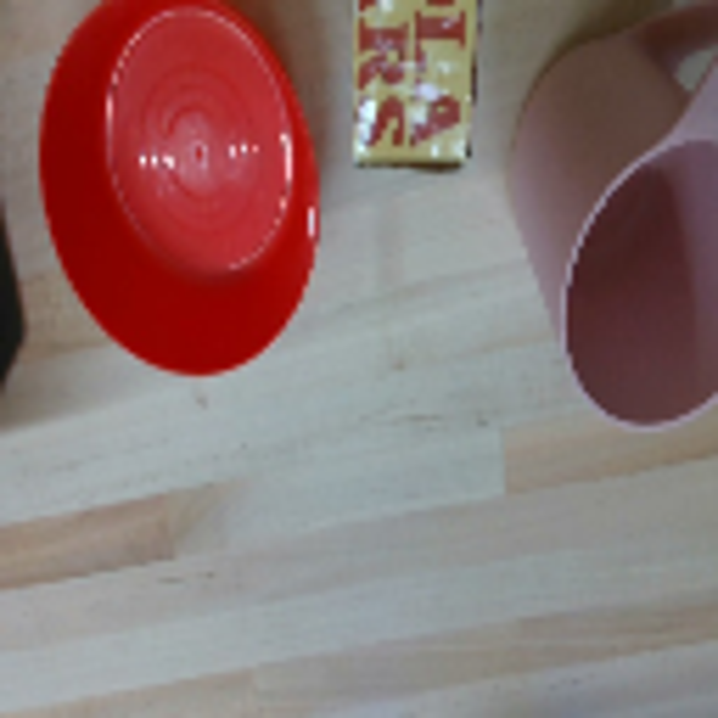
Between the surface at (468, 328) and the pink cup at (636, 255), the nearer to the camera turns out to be the pink cup at (636, 255).
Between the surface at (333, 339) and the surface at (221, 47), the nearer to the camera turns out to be the surface at (221, 47).
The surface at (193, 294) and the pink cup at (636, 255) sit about 8 in from each other.
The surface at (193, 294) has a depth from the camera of 13 in.
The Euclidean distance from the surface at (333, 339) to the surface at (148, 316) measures 3 in.
